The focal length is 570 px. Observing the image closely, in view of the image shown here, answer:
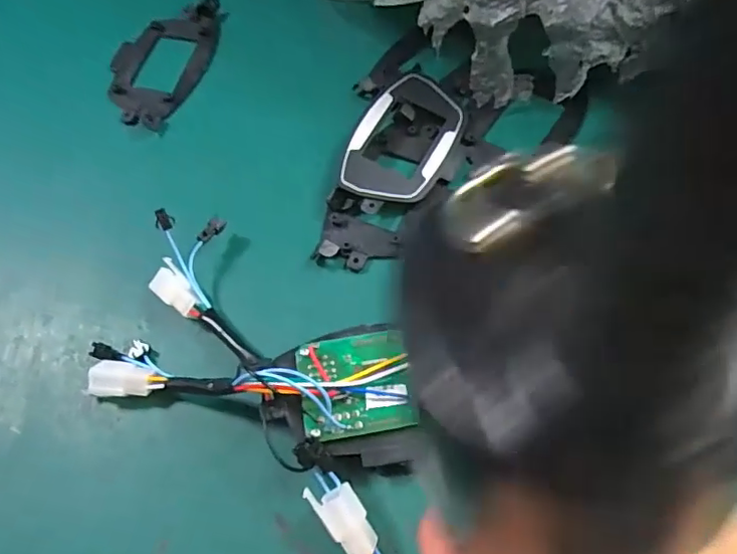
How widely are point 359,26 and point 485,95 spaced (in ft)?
0.387

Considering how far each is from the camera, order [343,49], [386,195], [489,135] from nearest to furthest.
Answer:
1. [386,195]
2. [489,135]
3. [343,49]

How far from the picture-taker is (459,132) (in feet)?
1.195

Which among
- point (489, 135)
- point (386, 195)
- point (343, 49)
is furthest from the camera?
point (343, 49)

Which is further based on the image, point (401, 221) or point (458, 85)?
point (458, 85)

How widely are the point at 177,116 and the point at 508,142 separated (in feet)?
0.741

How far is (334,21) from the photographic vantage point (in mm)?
428

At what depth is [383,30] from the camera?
0.420 m

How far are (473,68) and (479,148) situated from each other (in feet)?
0.161

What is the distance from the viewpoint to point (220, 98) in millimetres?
407

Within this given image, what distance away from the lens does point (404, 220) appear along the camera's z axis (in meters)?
0.345

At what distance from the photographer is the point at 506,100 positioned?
1.251ft

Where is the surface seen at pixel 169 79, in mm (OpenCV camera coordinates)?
(-141, -139, 410)

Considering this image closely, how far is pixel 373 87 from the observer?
393 millimetres

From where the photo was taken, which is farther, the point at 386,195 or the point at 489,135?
the point at 489,135

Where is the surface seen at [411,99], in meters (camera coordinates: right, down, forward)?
(0.028, -0.116, 0.376)

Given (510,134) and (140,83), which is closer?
(510,134)

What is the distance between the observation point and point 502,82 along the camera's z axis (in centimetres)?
37.0

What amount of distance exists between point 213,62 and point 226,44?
2.0cm

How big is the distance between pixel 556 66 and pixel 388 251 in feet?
0.478

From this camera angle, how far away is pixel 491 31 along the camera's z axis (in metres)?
0.351

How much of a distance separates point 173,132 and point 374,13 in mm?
170

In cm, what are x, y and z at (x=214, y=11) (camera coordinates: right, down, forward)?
(-11.8, -20.3, 44.3)
